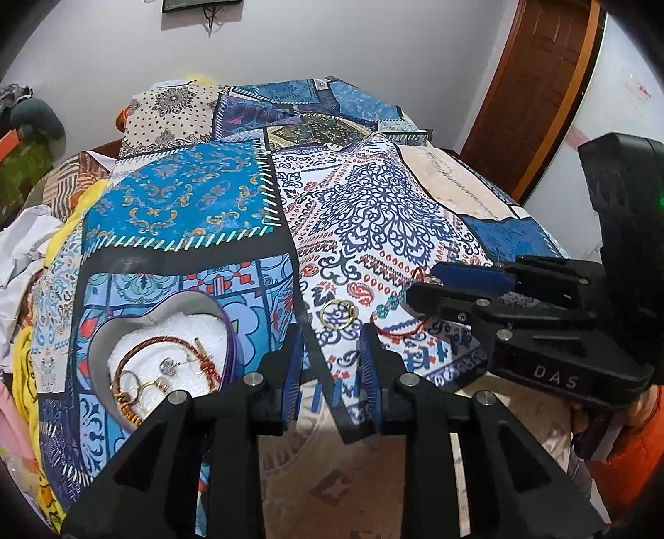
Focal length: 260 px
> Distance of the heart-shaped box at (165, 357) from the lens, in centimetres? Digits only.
11.5
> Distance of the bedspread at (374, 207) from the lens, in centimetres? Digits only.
19.7
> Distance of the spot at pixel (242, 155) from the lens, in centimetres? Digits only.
31.0
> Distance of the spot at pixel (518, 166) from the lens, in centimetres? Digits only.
136.0
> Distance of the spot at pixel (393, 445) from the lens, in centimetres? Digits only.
8.8
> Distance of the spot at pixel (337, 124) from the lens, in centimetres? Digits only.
45.8
